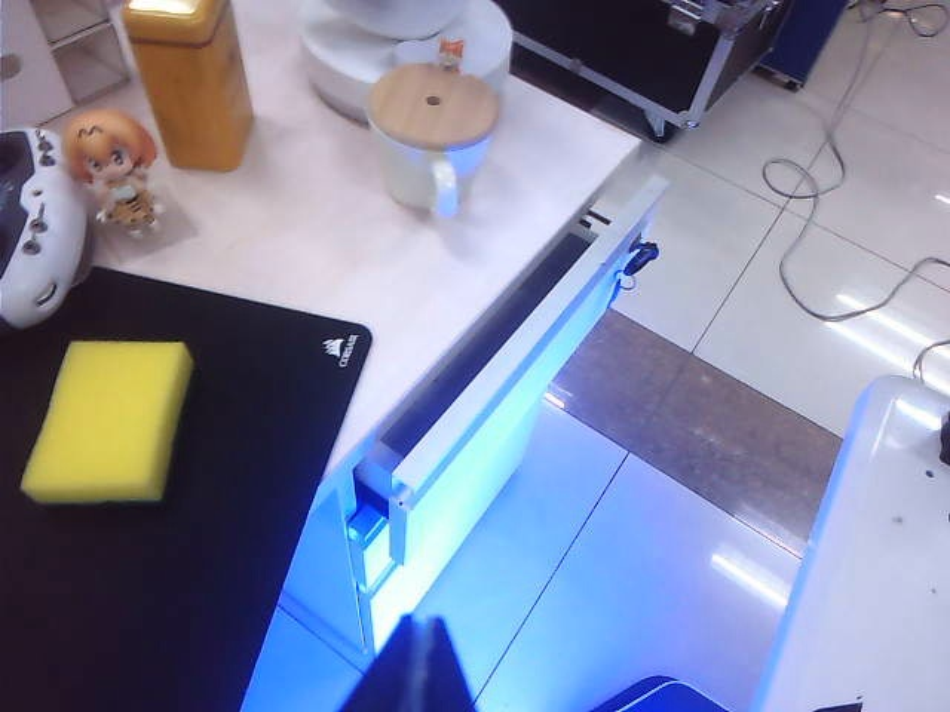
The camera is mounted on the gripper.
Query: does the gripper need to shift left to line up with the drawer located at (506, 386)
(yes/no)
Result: no
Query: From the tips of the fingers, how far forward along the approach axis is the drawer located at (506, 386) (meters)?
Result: 0.372
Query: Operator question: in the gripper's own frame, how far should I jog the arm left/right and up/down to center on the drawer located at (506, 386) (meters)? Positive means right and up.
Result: 0.020, -0.187
